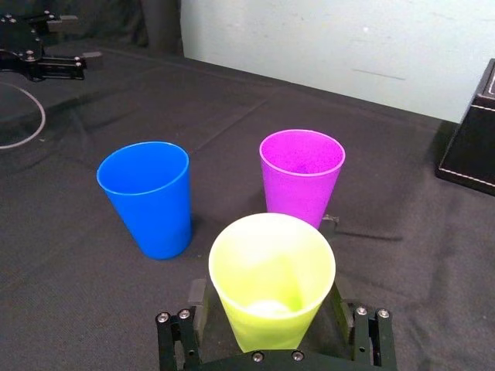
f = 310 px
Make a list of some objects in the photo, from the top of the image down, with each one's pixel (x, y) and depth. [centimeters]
black leather box: [468, 160], 30.6 cm
purple cup: [301, 168], 27.0 cm
blue cup: [147, 184], 25.6 cm

